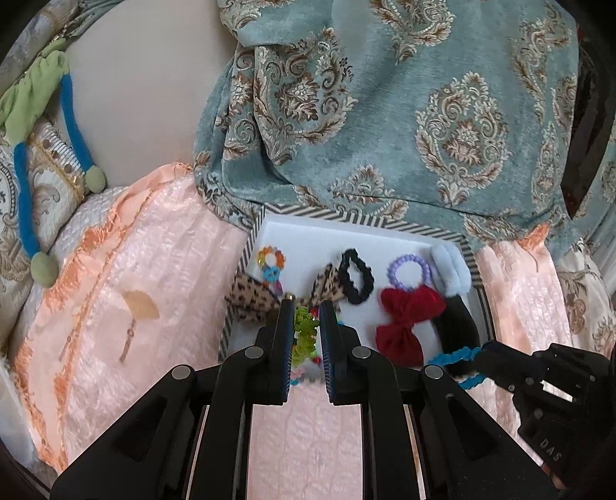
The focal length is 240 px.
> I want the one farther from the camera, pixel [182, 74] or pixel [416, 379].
pixel [182, 74]
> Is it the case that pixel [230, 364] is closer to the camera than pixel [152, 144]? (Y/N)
Y
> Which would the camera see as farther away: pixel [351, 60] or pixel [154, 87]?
pixel [154, 87]
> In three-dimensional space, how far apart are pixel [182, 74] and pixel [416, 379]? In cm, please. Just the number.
52
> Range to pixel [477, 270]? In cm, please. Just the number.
29
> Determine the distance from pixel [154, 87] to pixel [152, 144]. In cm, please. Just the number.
13
